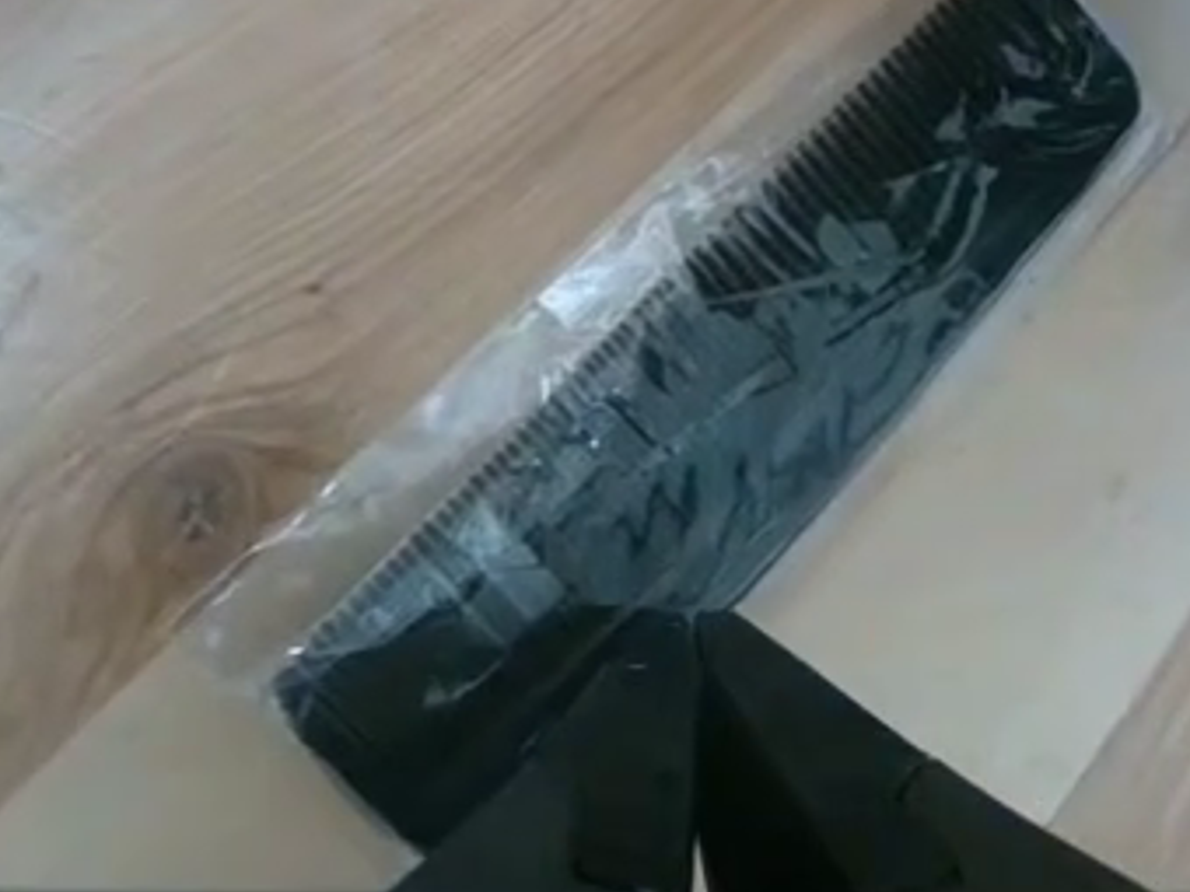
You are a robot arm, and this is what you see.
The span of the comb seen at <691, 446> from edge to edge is 30 mm.
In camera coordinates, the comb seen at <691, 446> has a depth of 119 mm.
